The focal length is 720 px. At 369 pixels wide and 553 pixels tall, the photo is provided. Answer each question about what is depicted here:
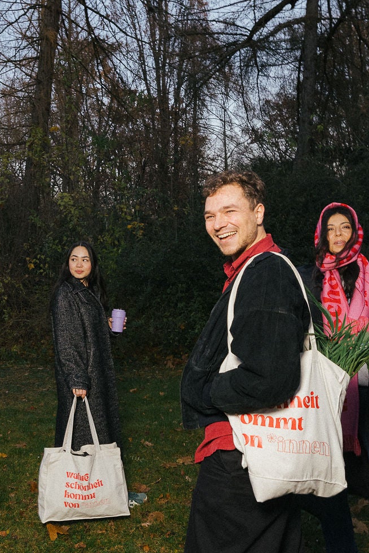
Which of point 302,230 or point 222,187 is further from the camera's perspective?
point 302,230

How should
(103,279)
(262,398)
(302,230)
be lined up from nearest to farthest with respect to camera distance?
(262,398) < (103,279) < (302,230)

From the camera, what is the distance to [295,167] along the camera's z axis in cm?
1330

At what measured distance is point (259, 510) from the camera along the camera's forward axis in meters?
2.64

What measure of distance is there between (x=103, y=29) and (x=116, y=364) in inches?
250

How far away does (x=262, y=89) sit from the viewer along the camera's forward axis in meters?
14.2

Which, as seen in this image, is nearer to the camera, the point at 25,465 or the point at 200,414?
the point at 200,414

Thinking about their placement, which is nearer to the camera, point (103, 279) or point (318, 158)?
point (103, 279)

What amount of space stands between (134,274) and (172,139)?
102 inches

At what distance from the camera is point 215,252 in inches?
485

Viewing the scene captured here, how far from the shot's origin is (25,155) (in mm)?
13384

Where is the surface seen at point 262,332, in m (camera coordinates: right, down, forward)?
(0.26, 0.19, 2.43)

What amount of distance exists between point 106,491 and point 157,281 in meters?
7.87

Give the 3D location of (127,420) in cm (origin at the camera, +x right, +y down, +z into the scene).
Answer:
(-67, 168, 826)

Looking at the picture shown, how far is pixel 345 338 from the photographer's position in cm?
303

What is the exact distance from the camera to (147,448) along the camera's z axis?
7187 millimetres

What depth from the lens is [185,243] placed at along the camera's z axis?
12479 millimetres

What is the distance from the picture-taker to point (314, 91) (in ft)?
46.1

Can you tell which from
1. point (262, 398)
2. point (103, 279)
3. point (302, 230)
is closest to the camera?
point (262, 398)

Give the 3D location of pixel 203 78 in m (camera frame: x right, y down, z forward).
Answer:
(0.33, -3.52, 13.24)

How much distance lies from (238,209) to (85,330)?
9.31 feet

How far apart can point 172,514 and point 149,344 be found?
7.13m

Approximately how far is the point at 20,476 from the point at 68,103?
7894 millimetres
